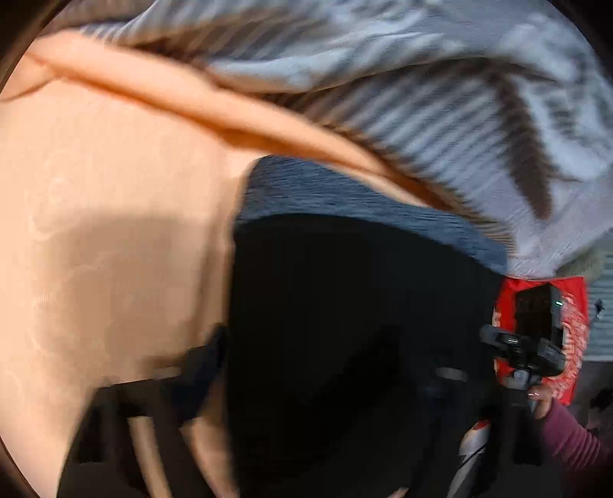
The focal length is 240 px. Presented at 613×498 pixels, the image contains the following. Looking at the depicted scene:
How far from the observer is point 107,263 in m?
0.087

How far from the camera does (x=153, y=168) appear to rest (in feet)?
0.345

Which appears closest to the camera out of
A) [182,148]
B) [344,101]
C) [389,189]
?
[182,148]

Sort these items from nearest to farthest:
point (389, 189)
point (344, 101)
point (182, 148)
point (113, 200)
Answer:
point (113, 200) < point (182, 148) < point (344, 101) < point (389, 189)

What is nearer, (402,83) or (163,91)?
(163,91)

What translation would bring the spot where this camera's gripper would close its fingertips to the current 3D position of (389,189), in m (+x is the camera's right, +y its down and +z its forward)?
(0.079, -0.104, 0.079)

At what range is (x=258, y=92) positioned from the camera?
5.14 inches

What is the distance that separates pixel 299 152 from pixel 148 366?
0.177 meters

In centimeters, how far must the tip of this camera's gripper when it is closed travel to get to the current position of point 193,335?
6.7

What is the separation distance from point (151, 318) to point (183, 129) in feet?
0.375

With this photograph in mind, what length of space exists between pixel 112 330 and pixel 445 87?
0.259 m

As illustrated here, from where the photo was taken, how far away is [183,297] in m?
0.118

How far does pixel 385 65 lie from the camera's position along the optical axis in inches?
4.14

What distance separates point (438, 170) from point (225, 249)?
0.184m

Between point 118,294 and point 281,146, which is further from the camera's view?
point 281,146

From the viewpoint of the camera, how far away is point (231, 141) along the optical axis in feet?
0.476

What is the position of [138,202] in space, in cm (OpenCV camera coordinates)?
(-9.1, -3.2, 10.0)

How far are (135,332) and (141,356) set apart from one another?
1.4cm

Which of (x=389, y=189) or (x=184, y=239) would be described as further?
(x=389, y=189)

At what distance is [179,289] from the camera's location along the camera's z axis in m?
0.116

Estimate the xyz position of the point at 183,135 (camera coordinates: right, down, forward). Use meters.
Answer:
(-0.078, -0.078, 0.117)

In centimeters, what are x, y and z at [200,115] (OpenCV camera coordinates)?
(-7.0, -9.5, 12.0)

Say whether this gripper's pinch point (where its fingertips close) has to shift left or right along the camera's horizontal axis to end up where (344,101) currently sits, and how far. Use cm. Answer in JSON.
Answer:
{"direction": "right", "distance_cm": 2.7}

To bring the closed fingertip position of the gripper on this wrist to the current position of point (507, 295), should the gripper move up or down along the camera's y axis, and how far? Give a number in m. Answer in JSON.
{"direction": "down", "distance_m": 0.055}

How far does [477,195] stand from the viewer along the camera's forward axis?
7.52 inches

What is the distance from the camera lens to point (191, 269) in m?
0.124

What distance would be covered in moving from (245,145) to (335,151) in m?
0.071
